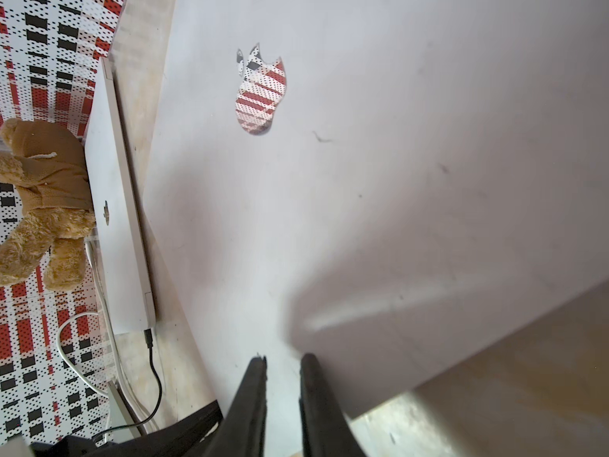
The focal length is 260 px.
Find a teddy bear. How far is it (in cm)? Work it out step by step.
Pixel: (43, 166)
Endpoints: (31, 273), (39, 120)
Size in pixels = √((39 - 31)² + (273 - 120)²) = 153 px
Actual size ≈ 27.2 cm
Depth = focal length · actual size / size in pixels = 260 · 27.2 / 153 = 46.2 cm
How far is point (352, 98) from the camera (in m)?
0.08
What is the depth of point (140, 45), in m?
0.25
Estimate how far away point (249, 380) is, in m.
0.08
